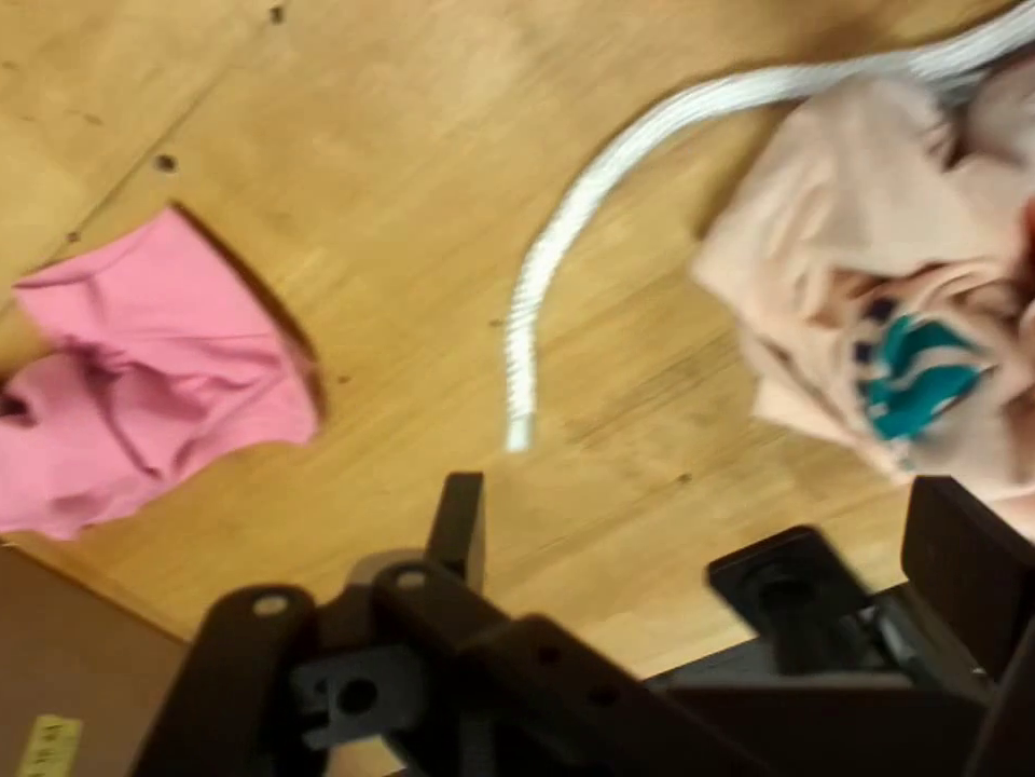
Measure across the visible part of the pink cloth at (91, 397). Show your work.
Real span ≈ 14.4 cm
Edges: (33, 275), (142, 504)
Span in pixels = √((142 − 33)² + (504 − 275)²) = 254 px
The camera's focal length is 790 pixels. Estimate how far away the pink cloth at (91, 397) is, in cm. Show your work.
Distance from the camera = focal length × real span / span in pixels = 790 × 14.4 / 254 = 44.8 cm
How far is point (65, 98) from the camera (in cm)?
34.1
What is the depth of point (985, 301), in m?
0.290
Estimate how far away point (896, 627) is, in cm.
170.4
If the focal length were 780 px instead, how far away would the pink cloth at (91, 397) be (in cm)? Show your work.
Distance from the camera = focal length × real span / span in pixels = 780 × 14.4 / 254 = 44.2 cm
